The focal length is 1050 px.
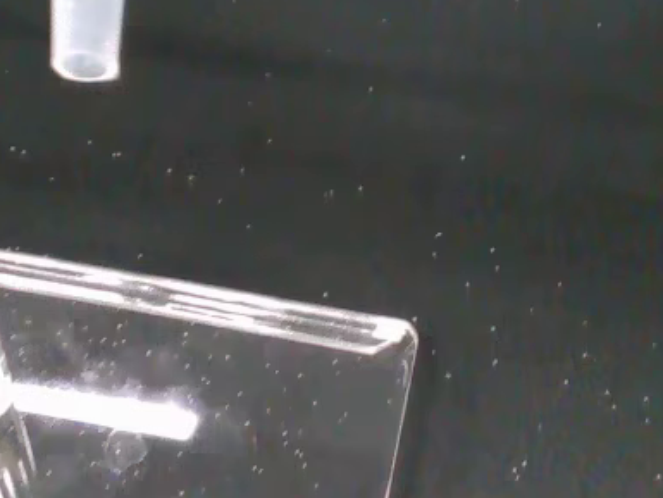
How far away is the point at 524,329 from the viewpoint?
0.283m

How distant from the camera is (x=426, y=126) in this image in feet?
1.133

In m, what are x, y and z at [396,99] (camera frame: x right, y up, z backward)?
(0.022, 0.051, -0.356)

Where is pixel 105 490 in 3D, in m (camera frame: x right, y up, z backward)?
(-0.051, -0.054, -0.239)

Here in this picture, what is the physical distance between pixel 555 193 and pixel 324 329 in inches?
3.66

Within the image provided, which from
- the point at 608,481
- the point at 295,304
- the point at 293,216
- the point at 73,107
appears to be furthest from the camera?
the point at 73,107

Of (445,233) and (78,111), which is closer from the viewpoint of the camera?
(445,233)

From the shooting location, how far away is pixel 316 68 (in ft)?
1.206

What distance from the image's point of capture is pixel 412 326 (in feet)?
0.894

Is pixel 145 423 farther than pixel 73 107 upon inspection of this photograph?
No

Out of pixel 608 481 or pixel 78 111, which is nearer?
pixel 608 481

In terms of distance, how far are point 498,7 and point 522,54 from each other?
0.032 meters

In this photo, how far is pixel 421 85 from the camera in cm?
36.2

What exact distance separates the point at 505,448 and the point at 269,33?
19.1 cm

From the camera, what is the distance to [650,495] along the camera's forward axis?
24.8cm

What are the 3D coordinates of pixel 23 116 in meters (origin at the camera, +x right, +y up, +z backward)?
(-0.101, 0.044, -0.342)

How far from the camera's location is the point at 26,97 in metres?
0.349

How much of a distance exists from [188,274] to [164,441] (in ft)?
0.192

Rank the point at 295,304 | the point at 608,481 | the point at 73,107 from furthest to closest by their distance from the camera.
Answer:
the point at 73,107 > the point at 295,304 > the point at 608,481

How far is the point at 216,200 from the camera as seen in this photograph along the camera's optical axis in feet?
1.036

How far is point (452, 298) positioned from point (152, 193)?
0.315 feet

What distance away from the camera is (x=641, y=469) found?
0.253 metres

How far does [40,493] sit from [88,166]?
0.119 metres
